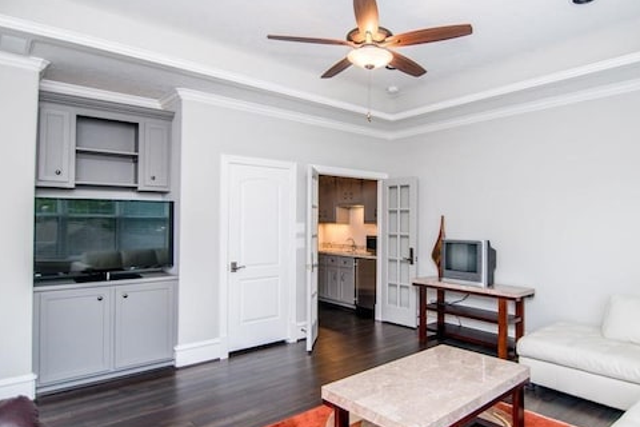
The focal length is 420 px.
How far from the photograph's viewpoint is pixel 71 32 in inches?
134

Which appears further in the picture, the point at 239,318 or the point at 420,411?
the point at 239,318

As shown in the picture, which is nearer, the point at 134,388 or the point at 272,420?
the point at 272,420

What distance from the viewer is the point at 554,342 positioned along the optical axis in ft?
11.2

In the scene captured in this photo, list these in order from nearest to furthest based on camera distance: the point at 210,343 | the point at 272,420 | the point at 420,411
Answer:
the point at 420,411
the point at 272,420
the point at 210,343

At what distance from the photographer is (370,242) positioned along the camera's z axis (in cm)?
736

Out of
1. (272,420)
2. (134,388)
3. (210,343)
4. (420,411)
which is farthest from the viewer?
(210,343)

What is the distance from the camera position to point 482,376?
260 centimetres

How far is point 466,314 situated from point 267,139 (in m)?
3.11

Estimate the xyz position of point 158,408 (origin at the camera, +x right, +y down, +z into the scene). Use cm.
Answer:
(-126, 154, 336)

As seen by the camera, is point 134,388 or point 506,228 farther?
point 506,228

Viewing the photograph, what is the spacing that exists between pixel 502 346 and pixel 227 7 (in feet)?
13.1

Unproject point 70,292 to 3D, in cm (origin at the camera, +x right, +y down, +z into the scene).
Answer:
(-218, 71, 388)

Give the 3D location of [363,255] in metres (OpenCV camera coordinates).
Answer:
(0.72, 0.69, 6.80)

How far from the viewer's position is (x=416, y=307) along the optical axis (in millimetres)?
5709

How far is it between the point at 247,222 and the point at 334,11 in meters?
2.44

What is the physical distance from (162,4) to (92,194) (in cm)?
214

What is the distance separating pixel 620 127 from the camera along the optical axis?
3.98 m

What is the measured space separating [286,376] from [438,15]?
3.42 metres

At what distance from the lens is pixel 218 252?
184 inches

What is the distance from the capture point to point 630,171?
3900 mm

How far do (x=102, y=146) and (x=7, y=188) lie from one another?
3.82ft

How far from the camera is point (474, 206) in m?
5.24
